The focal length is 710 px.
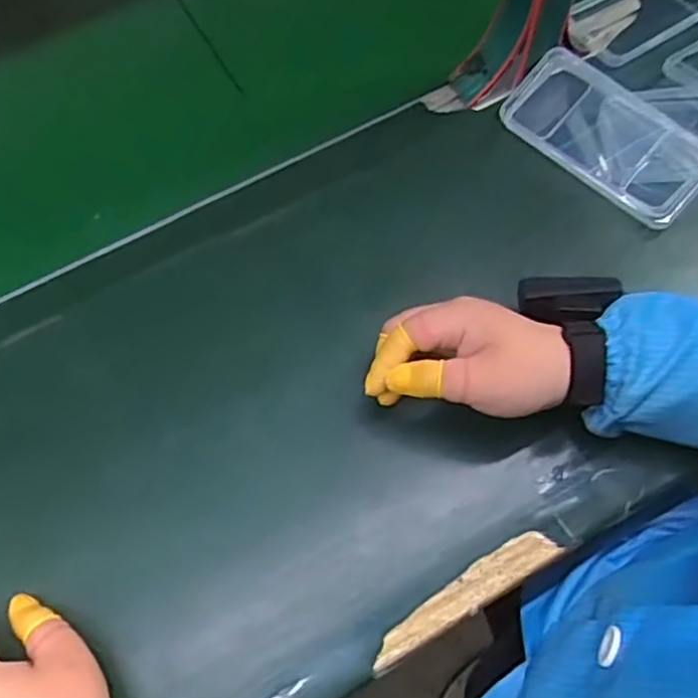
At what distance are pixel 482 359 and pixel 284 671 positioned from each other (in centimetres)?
24.2

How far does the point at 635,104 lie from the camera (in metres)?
0.643

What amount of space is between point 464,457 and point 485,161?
0.908ft

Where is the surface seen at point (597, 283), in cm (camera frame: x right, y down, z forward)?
(18.2, -4.8, 52.0)

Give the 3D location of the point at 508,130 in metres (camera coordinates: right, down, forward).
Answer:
(0.145, -0.200, 0.647)

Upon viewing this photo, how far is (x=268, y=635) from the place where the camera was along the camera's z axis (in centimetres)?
47.7

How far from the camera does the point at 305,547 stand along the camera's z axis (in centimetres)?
50.4

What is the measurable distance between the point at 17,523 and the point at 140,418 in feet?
0.366

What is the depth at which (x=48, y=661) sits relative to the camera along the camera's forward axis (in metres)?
0.427

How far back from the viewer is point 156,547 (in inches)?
19.68

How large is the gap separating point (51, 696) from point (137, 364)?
23.8cm

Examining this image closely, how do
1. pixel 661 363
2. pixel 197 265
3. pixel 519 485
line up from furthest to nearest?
pixel 197 265 > pixel 519 485 > pixel 661 363

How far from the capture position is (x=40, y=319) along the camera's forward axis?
56.8cm

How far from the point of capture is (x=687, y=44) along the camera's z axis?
27.20 inches

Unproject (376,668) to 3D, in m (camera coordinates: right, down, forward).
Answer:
(0.018, 0.209, 0.466)

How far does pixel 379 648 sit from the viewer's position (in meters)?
0.466

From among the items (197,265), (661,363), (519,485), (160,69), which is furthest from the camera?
(160,69)

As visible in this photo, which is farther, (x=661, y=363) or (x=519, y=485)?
(x=519, y=485)

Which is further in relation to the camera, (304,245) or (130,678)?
(304,245)

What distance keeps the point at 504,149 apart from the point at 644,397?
286 millimetres

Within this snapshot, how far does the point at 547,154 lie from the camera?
0.634 metres

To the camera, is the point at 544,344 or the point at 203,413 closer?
the point at 544,344

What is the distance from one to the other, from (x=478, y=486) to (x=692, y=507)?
220mm
